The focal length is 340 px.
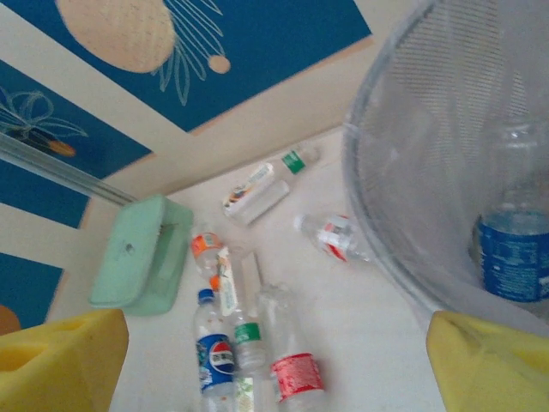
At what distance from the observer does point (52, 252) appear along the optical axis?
2.715 ft

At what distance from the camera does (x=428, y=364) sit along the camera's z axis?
1.259 ft

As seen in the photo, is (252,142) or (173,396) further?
(252,142)

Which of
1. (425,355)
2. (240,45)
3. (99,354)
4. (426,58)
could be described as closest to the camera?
(99,354)

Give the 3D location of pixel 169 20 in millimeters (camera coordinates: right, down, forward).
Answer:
(-151, -271, 487)

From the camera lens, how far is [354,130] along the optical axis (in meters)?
0.22

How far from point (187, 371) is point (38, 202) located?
1.863 ft

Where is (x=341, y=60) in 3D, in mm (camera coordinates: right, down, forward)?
(108, -227, 525)

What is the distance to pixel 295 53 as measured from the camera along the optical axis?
1.710 ft

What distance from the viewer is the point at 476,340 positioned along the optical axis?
0.07 m

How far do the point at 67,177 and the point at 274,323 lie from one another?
0.71m

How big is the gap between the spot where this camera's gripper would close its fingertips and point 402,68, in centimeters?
21.4

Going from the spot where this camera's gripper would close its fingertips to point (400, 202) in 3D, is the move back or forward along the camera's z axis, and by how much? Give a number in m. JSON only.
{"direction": "forward", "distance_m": 0.133}

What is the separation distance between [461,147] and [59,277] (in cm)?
90.5

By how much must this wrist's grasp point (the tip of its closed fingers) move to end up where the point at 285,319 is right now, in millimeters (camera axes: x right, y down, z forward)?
(16, 127, 383)

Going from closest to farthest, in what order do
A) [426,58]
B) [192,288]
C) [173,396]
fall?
[426,58] → [173,396] → [192,288]

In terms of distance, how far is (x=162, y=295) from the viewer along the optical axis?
69.7 centimetres

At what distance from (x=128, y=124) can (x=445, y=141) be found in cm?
63.1

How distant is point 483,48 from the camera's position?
0.810 ft

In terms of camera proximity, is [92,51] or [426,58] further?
[92,51]

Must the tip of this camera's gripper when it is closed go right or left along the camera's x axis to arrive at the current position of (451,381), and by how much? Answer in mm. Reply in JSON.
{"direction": "right", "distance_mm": 43}

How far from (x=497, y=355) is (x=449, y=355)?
0.02 m

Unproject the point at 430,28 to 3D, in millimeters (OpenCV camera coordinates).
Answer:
(109, -123, 232)

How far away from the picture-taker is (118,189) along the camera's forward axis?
976 millimetres

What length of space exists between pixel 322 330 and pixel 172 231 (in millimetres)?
405

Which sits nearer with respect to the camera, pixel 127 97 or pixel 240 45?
pixel 240 45

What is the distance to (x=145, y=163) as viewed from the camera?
840 mm
